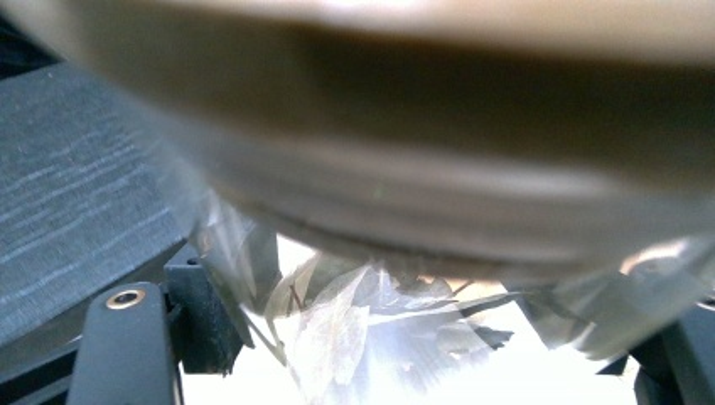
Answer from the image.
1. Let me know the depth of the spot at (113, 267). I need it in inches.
4.9 inches
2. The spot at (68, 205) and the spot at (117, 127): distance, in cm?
5.5 centimeters
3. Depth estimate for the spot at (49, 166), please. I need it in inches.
6.4 inches
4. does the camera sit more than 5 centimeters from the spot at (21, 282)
Yes
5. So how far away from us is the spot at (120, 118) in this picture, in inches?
7.4 inches
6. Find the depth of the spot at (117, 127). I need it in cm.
18.4 centimeters
